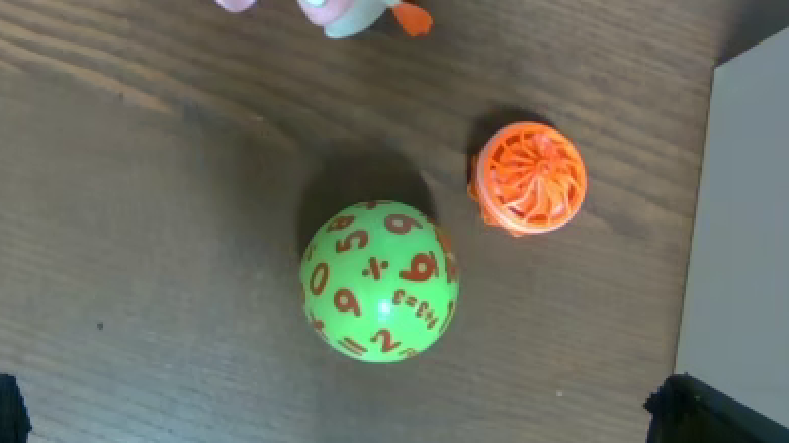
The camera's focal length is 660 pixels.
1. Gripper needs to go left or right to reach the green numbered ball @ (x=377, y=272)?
right
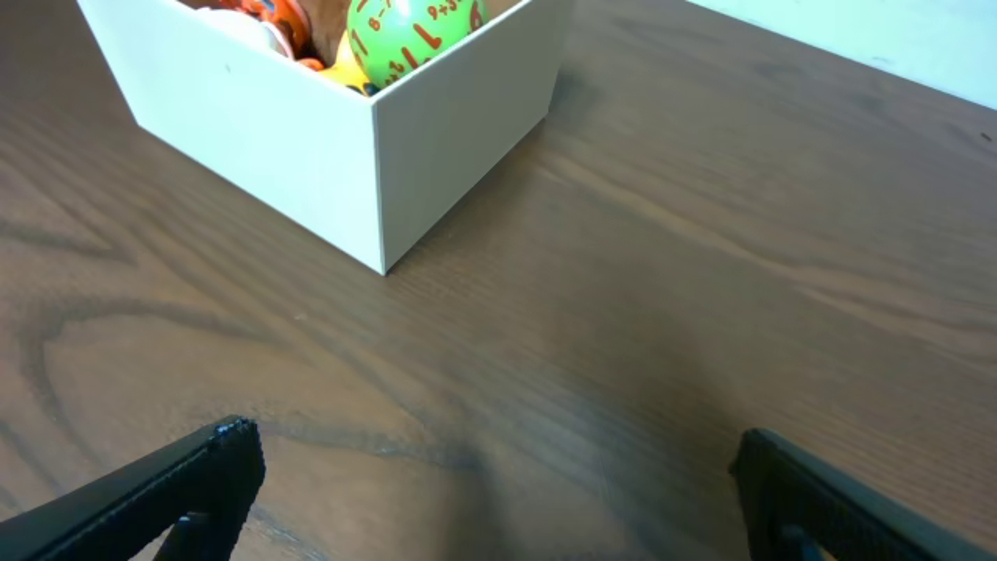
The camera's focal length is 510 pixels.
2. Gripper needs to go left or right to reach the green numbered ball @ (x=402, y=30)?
left
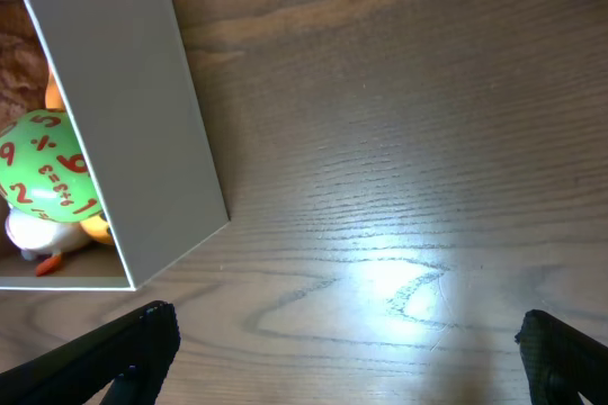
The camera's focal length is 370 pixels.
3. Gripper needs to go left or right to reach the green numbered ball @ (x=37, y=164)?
left
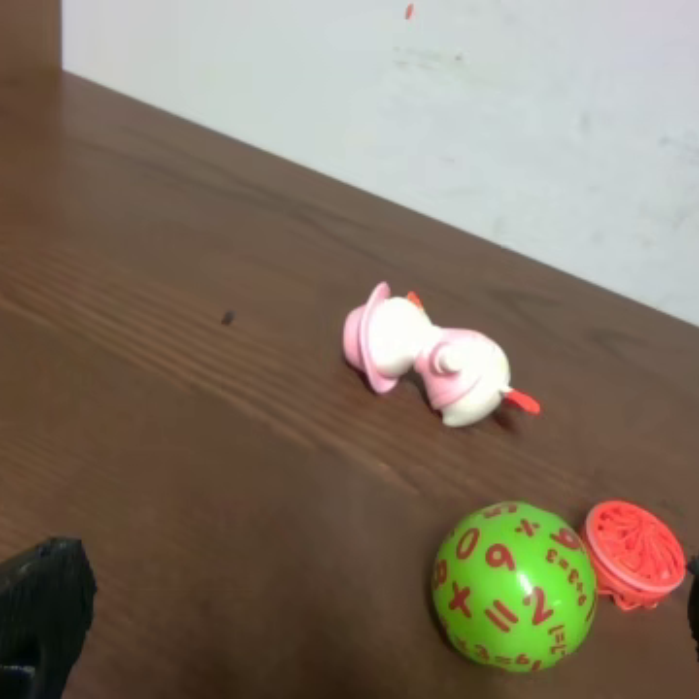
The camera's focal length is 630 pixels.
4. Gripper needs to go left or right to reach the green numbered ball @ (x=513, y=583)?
right
